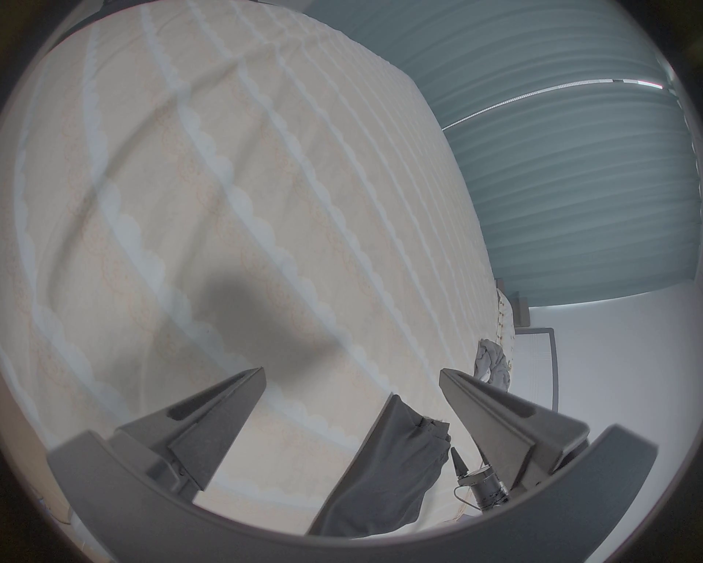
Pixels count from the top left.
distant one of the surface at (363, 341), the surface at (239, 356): The surface at (363, 341).
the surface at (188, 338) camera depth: 9 cm.
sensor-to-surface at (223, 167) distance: 11 cm.
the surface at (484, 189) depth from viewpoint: 111 cm.
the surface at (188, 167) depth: 9 cm.
